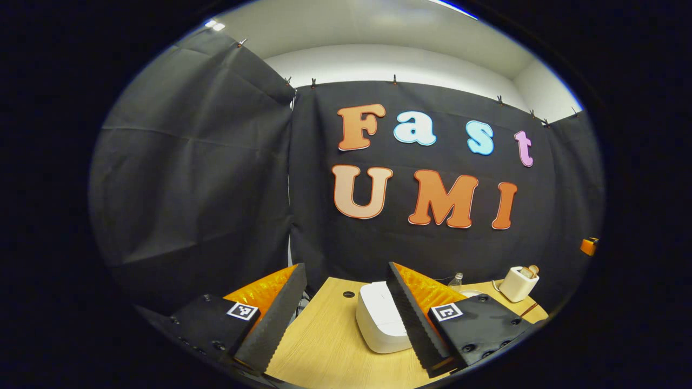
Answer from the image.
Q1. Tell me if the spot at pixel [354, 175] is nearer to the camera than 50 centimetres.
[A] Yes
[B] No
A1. B

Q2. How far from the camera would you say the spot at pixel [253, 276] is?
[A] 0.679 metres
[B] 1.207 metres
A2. A

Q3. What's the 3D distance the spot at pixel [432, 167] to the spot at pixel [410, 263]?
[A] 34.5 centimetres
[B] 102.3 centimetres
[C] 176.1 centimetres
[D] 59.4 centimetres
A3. D

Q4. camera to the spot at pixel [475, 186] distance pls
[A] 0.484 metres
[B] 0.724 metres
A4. B

